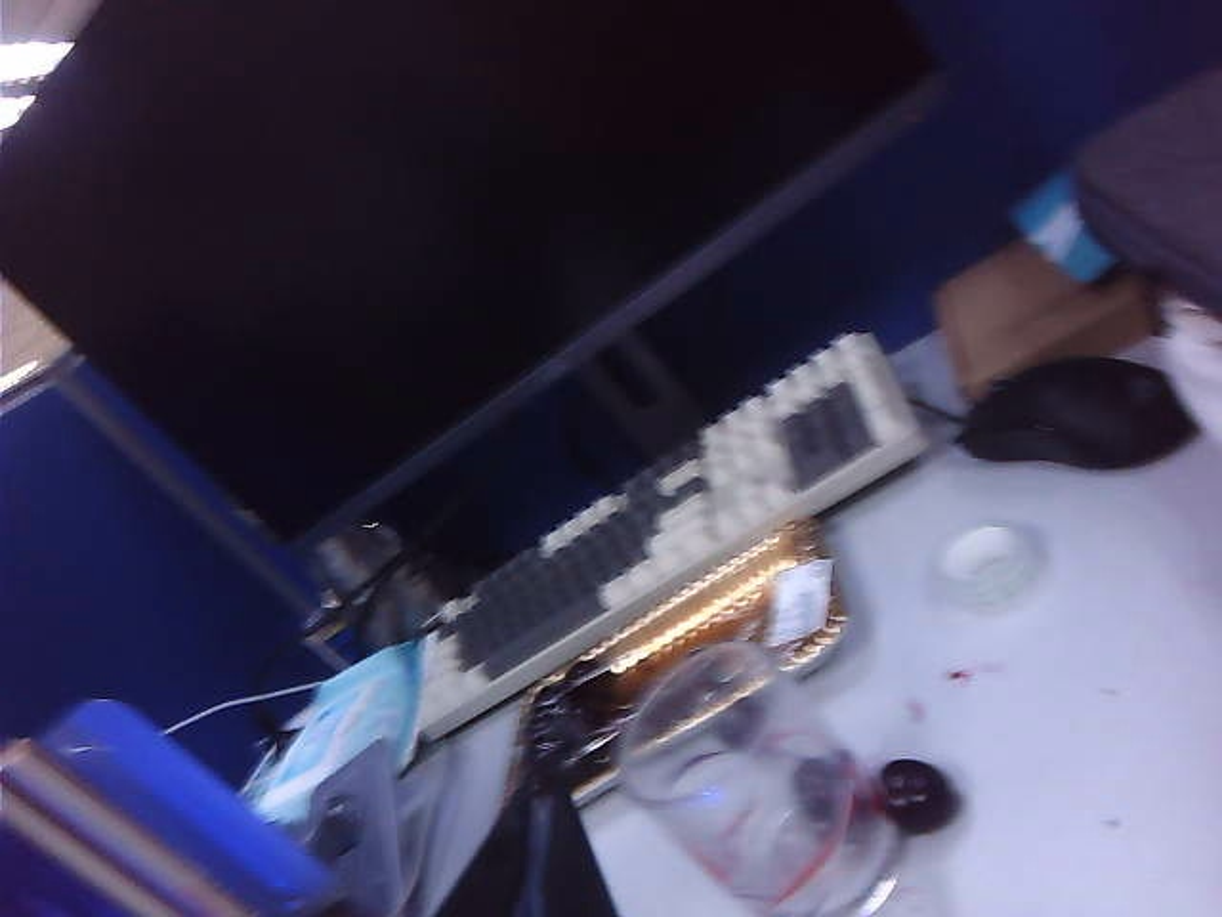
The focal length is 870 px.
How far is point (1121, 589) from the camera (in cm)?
37.0
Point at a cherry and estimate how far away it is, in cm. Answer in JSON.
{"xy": [919, 793], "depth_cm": 33.5}
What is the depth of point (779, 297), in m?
0.685
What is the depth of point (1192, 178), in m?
0.364
